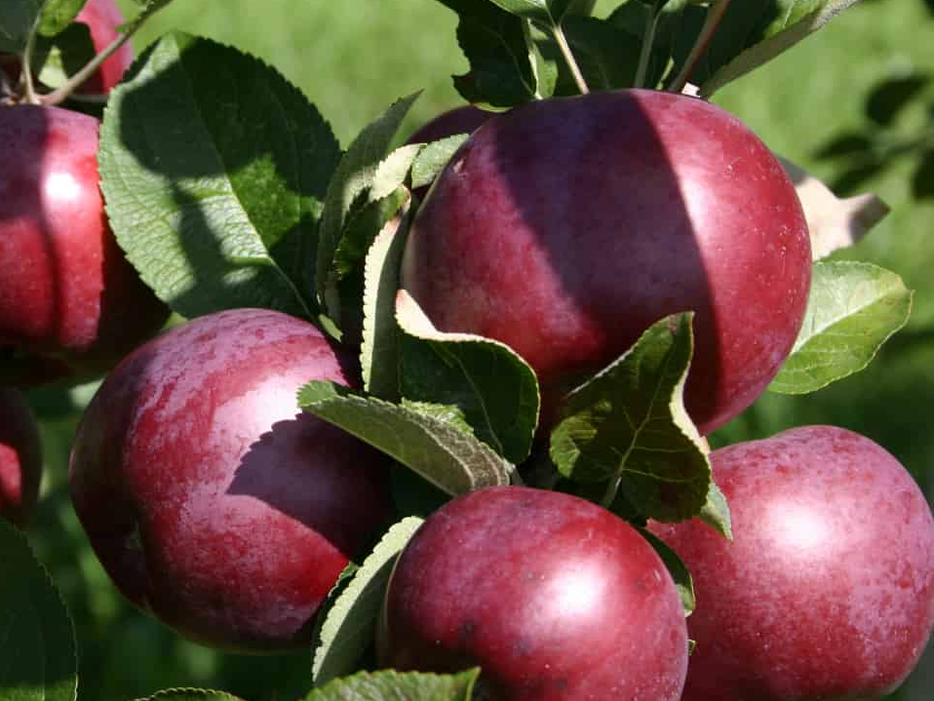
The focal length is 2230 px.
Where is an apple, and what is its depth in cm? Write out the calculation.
Location: (619, 242)
Opposite edges: (418, 213), (807, 270)
Size in the image = sqrt((807 - 418)^2 + (270 - 213)^2) = 393 px
Actual size ≈ 7.8 cm
Depth = focal length * actual size / size in the image = 2230 * 7.8 / 393 = 44.3 cm
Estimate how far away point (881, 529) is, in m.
0.466
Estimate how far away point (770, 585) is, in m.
0.459
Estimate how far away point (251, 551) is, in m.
0.464
